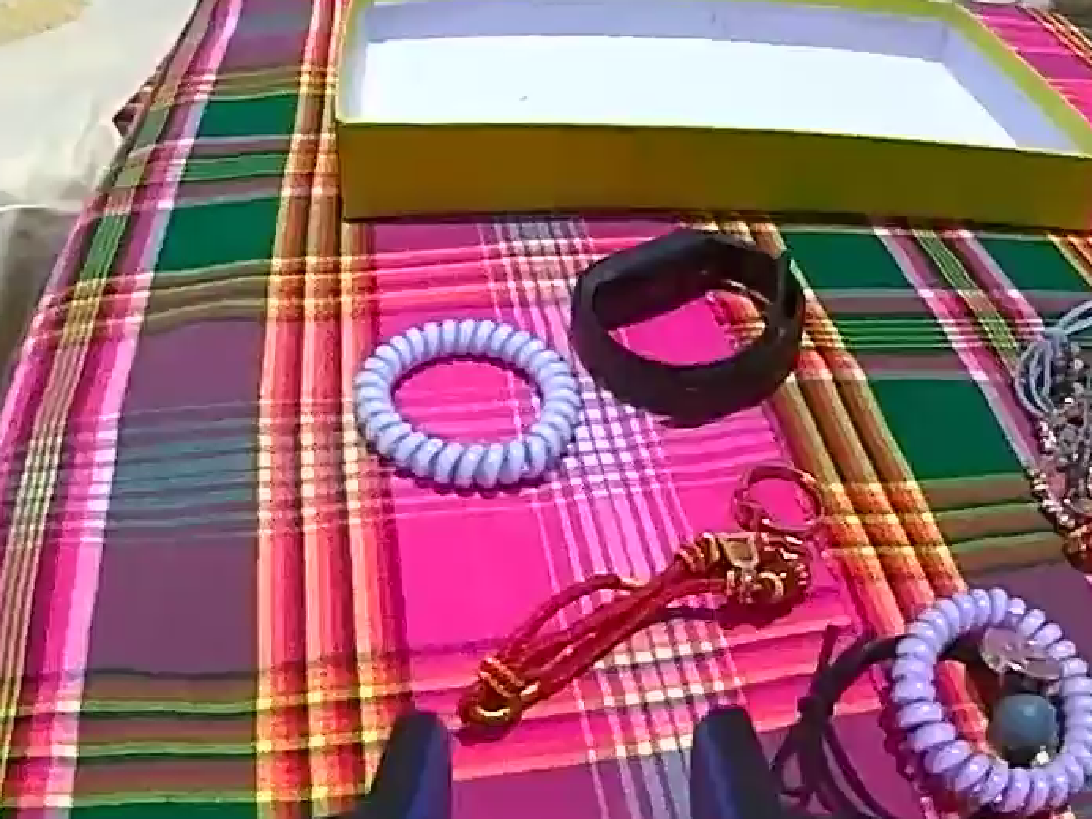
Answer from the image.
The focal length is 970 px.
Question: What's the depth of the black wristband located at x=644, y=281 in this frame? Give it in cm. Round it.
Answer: about 26 cm

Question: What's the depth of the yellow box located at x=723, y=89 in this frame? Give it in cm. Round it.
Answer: about 37 cm

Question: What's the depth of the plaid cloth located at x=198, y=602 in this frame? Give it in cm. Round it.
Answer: about 19 cm

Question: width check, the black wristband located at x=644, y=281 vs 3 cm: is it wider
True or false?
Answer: true

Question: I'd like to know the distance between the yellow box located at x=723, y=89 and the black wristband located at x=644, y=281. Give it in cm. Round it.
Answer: about 16 cm

